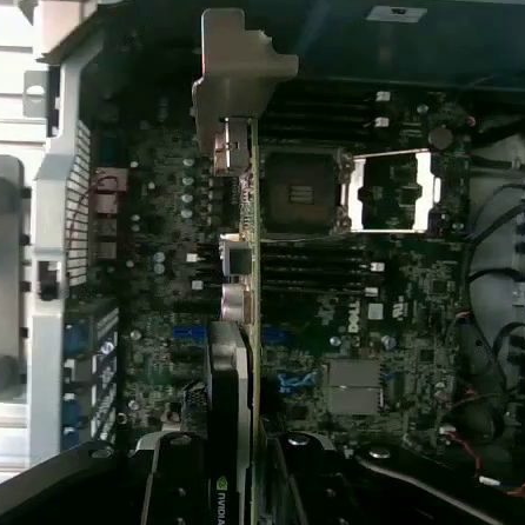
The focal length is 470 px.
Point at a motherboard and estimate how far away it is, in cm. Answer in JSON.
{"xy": [350, 208], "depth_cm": 37.0}
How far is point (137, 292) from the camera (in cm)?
37.8
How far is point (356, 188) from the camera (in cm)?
36.8
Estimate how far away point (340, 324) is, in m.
0.383
